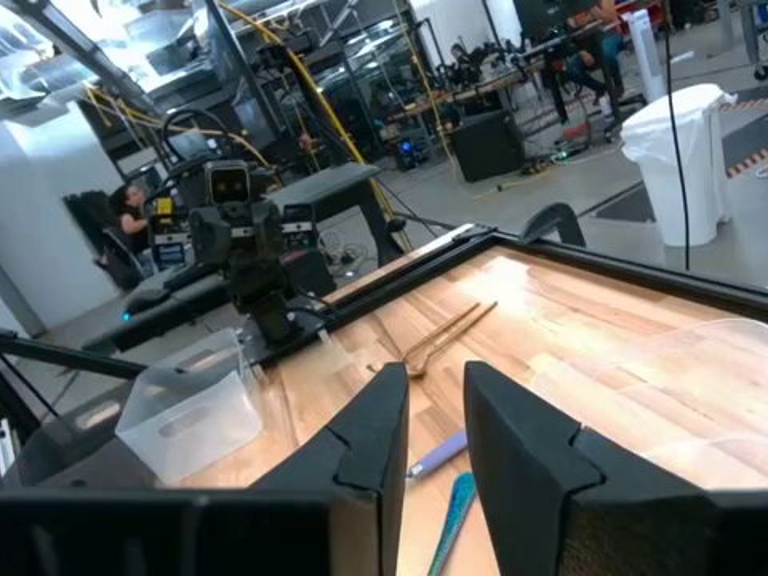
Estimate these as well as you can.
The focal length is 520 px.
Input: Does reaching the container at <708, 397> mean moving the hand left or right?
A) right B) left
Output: A)
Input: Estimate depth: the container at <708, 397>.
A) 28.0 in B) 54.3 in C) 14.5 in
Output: C)
